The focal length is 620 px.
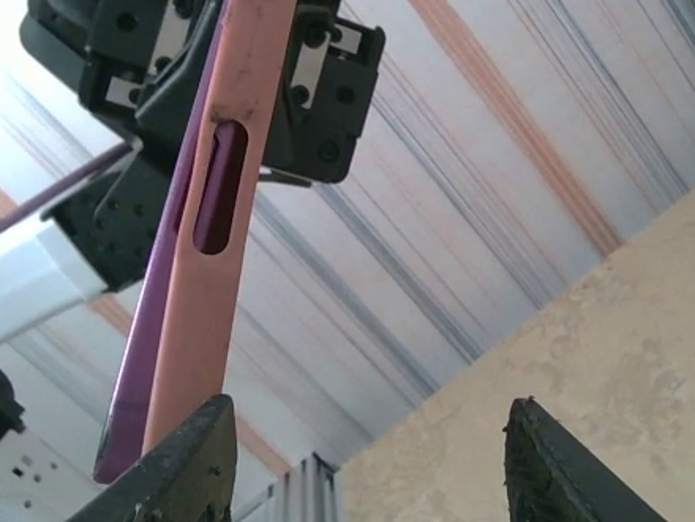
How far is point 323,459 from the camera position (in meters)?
0.86

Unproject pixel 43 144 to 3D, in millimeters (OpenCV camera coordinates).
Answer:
(-341, -131, 699)

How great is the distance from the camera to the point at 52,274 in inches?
13.41

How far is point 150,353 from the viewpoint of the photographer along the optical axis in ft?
0.34

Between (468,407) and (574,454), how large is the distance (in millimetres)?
641

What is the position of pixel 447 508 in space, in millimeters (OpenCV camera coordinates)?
(95, 233, 601)

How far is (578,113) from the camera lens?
0.73m

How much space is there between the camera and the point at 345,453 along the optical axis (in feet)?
2.82

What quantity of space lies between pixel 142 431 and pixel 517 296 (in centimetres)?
74.6

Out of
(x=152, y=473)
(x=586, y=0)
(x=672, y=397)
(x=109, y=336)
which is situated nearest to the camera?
(x=152, y=473)

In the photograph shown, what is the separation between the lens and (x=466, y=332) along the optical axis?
81.4 cm

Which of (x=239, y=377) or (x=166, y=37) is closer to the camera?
(x=166, y=37)

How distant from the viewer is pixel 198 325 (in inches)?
4.01

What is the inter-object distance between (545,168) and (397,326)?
0.27 metres

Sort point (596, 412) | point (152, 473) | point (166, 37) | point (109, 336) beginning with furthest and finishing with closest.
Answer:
point (109, 336)
point (596, 412)
point (166, 37)
point (152, 473)

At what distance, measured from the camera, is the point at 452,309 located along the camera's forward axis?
0.80 m

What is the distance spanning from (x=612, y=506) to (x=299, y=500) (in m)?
0.78

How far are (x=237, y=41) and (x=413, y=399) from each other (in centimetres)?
77.6

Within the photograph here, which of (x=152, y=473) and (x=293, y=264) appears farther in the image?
(x=293, y=264)

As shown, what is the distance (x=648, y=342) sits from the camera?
0.57 metres

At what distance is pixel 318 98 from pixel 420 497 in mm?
515

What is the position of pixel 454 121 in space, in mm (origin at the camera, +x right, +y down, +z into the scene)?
(126, -165, 721)

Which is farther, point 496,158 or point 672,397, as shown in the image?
point 496,158
